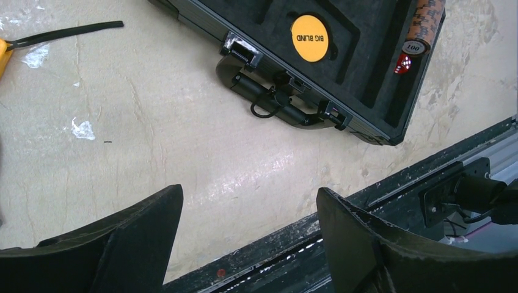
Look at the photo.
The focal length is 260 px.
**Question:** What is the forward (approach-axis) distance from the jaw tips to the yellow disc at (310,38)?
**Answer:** 18.5 centimetres

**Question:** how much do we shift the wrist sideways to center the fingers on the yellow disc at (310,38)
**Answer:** 5.6 centimetres to the right

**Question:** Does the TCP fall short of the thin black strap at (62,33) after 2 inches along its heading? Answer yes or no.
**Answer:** yes

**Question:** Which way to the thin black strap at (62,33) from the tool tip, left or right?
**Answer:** left

